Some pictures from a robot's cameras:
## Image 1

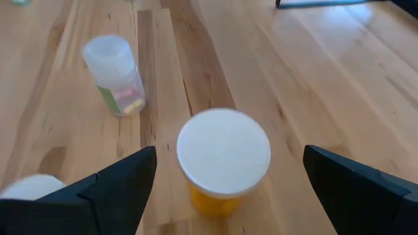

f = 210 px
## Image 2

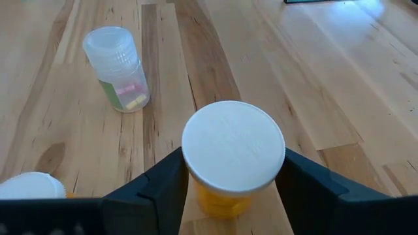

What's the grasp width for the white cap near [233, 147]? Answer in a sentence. In reality, the white cap near [233, 147] is 4.4cm wide.
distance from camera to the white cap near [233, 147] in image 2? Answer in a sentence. The photo places the white cap near [233, 147] in image 2 at a depth of 8.9cm.
